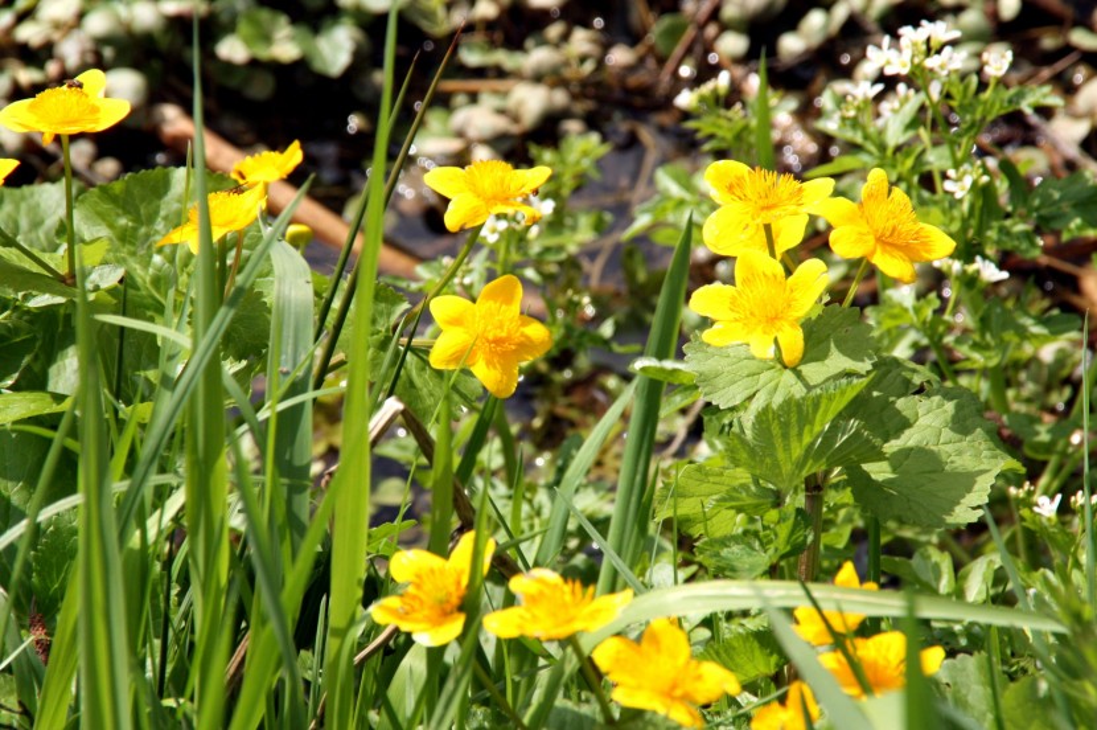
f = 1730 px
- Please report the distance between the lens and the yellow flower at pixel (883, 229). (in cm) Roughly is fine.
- Approx. 53 centimeters.
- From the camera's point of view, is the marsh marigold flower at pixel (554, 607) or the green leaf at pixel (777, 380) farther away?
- The green leaf.
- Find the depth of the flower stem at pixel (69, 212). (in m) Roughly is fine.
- Approx. 0.56 meters.
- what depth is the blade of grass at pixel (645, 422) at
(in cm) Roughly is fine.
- Approx. 55 centimeters.
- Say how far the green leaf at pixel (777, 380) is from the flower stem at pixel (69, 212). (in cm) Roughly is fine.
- Approx. 23 centimeters.
